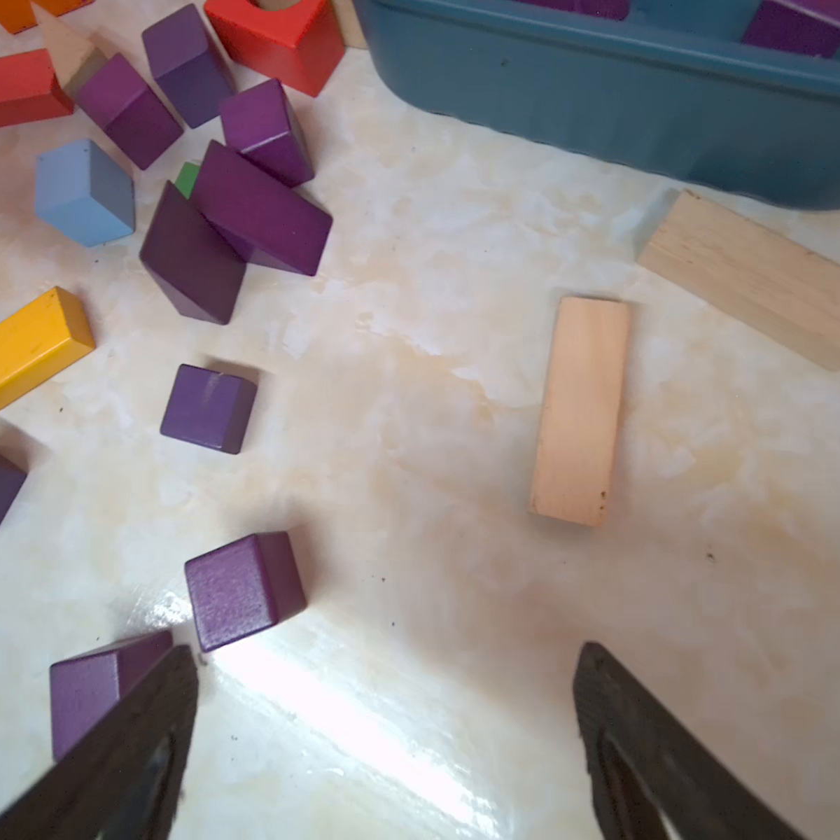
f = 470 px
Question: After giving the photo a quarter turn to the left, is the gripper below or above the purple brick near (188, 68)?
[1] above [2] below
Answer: 1

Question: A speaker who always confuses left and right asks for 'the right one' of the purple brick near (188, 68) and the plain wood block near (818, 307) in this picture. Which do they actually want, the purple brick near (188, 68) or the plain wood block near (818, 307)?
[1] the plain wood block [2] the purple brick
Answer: 2

